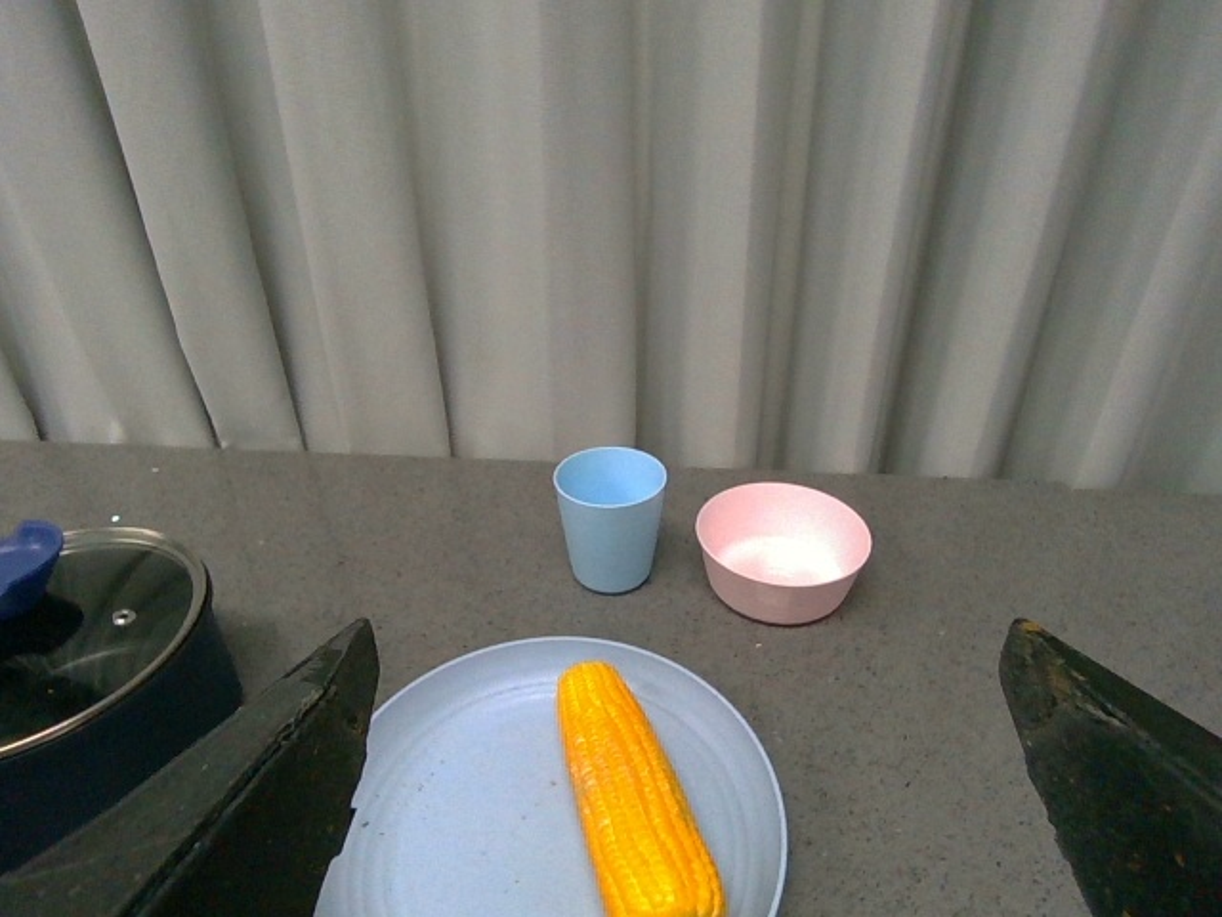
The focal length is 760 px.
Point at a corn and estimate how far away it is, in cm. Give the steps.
Pixel: (634, 791)
Edge pixels: (579, 810), (678, 782)
Apparent size = sqrt((678 - 579)**2 + (810 - 782)**2) = 103 px
Actual size ~ 4.8 cm
Distance from the camera = focal length * actual size / apparent size = 760 * 4.8 / 103 = 35.4 cm
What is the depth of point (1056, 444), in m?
0.685
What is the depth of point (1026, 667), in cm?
9.5
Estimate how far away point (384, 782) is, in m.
0.397
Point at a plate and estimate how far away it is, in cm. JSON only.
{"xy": [461, 805], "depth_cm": 39.2}
